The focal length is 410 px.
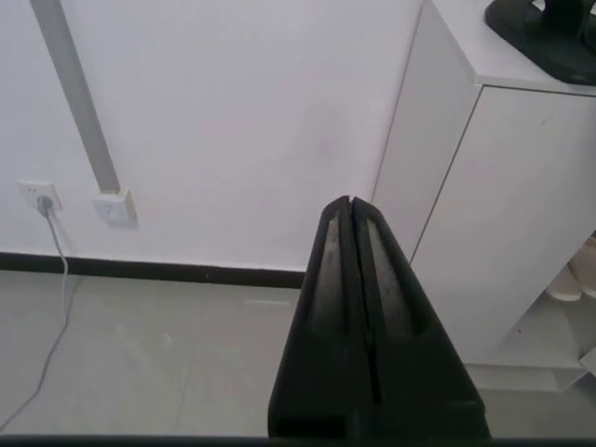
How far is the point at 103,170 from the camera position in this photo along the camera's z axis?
689 millimetres

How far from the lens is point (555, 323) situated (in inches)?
29.77

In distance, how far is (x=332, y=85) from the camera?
1.926ft

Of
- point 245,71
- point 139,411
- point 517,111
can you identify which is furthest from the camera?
point 139,411

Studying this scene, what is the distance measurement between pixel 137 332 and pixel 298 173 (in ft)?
1.50

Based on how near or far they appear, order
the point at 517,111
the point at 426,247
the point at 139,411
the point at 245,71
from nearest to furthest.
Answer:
the point at 517,111 < the point at 426,247 < the point at 245,71 < the point at 139,411

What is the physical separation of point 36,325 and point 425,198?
0.78 m

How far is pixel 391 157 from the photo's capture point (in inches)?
24.16

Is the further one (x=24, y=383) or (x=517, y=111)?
(x=24, y=383)

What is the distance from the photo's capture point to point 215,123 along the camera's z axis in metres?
0.64

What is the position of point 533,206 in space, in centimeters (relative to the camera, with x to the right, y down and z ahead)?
(25.8, -1.9, 43.2)

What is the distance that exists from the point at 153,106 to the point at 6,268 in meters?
0.55

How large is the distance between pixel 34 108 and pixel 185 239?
0.33 meters

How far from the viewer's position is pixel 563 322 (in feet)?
2.48

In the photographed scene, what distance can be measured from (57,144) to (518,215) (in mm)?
683

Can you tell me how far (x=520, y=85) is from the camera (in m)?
0.33

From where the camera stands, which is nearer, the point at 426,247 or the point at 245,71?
the point at 426,247

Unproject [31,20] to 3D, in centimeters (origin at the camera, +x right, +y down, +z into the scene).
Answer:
(-34.4, -26.3, 54.1)

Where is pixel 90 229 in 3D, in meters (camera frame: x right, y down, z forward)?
(-0.401, 0.011, 0.799)

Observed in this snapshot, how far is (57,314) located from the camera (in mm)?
830

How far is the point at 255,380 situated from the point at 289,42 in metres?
0.59

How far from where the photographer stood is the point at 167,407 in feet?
2.40

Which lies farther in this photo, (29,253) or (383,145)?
(29,253)
